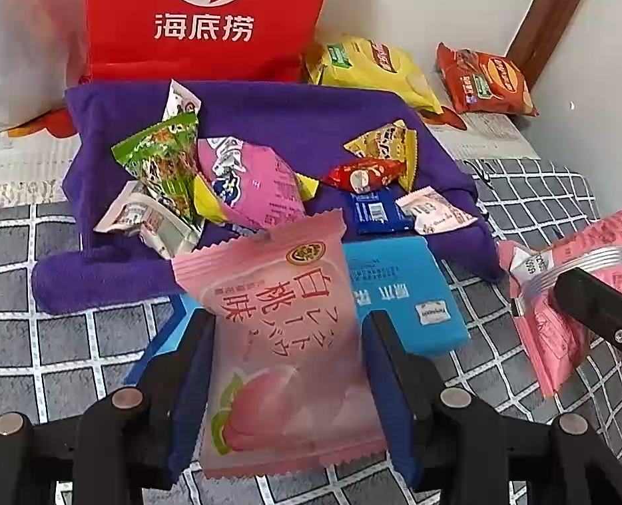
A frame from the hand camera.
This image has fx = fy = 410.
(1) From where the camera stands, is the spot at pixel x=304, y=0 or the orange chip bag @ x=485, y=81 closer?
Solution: spot at pixel x=304, y=0
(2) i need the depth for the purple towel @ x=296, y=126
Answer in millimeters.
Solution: 412
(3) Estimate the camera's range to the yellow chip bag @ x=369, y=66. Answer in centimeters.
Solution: 46.3
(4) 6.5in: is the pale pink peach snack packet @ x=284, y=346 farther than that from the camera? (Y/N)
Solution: N
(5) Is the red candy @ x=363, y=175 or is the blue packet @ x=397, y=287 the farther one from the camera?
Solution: red candy
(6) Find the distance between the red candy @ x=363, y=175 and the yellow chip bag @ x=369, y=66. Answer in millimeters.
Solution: 212
